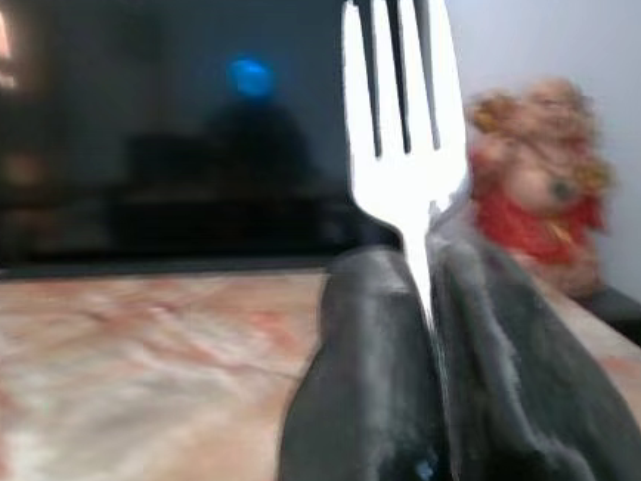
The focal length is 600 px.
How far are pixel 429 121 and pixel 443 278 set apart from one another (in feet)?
0.17

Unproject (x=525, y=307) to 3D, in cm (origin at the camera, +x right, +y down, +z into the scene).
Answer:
(2.4, 0.8, 7.0)

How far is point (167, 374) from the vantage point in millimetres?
567

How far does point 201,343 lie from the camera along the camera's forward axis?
641mm

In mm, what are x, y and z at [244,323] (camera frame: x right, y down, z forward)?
(-88, 98, 697)

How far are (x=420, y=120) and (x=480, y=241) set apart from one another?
0.135 ft

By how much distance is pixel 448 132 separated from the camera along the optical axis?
119mm

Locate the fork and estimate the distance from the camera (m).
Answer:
(403, 188), 0.111 m

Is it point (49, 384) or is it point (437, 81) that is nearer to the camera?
point (437, 81)

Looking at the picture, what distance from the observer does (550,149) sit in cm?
128.7

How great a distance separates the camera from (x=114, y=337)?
67.0 centimetres

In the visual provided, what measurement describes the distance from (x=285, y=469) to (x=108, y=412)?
0.48 meters

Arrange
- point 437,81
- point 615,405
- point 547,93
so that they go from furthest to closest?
1. point 547,93
2. point 437,81
3. point 615,405

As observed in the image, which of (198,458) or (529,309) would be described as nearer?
(529,309)

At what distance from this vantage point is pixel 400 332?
0.07 m

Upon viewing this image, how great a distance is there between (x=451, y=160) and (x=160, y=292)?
0.78 metres

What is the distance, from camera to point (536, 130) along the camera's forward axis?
1.27 meters

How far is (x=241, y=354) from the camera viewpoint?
1.983 ft
